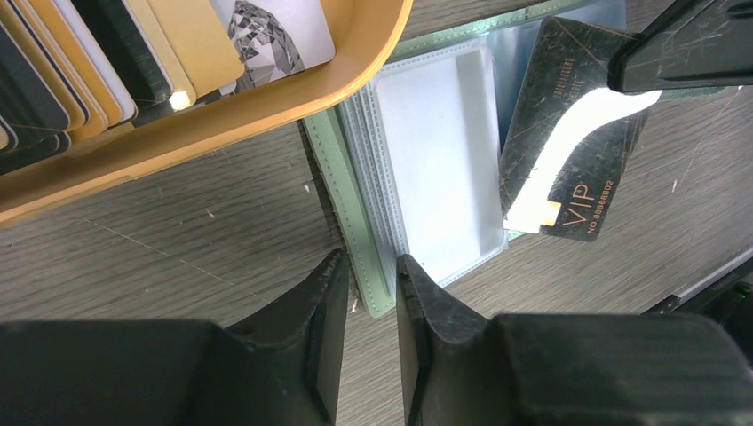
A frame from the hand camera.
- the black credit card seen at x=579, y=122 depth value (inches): 6.0
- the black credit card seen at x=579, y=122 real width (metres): 0.050
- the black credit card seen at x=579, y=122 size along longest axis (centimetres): 8.3
